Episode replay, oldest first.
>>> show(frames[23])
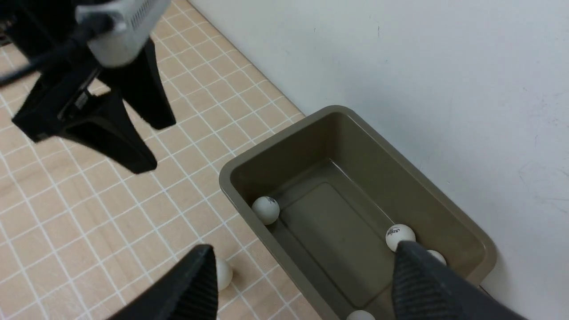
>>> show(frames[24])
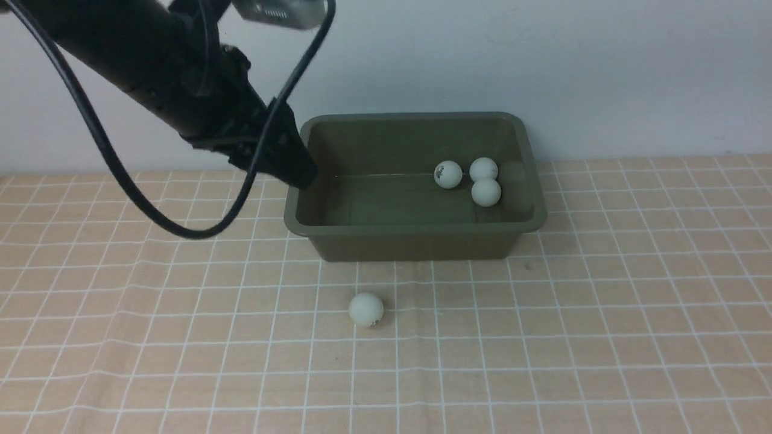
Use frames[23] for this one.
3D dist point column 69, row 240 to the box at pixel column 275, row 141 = 0.303 m
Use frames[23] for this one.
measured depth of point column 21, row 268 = 0.512 m
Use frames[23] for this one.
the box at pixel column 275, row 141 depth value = 0.553 m
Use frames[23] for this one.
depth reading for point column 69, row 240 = 0.538 m
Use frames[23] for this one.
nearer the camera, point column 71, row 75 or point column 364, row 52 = point column 71, row 75
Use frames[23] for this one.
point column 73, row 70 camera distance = 0.259 m
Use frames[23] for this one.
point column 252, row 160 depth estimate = 0.537 m
